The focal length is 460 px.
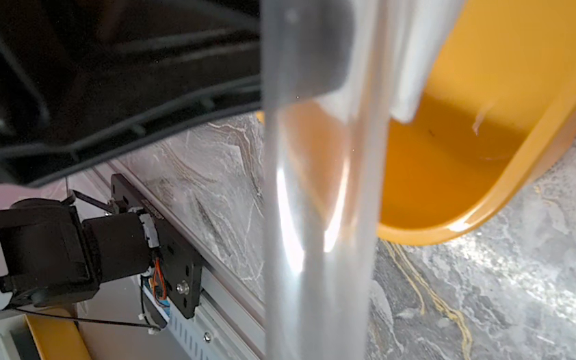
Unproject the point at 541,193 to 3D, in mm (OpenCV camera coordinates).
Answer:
(105, 6, 189)

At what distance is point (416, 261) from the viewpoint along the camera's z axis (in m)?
0.240

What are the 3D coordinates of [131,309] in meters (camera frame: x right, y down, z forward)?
(-0.203, 0.158, 0.586)

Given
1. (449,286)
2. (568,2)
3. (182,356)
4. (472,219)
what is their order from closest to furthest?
(472,219) → (568,2) → (449,286) → (182,356)

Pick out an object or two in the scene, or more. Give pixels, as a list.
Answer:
- clear test tube [312,278]

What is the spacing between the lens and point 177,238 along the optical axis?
1.481 feet

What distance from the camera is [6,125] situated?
0.293 ft

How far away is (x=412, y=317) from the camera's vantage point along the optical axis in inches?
9.63

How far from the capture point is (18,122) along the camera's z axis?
9.1 centimetres

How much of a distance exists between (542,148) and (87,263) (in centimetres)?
41.1

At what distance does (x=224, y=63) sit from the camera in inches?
3.52

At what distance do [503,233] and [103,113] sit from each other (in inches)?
6.87

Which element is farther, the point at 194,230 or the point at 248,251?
the point at 194,230

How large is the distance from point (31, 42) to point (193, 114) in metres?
0.029

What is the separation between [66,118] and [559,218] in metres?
0.180

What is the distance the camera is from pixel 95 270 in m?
0.441

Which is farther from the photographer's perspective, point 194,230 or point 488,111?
point 194,230

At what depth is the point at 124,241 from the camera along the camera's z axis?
18.41 inches
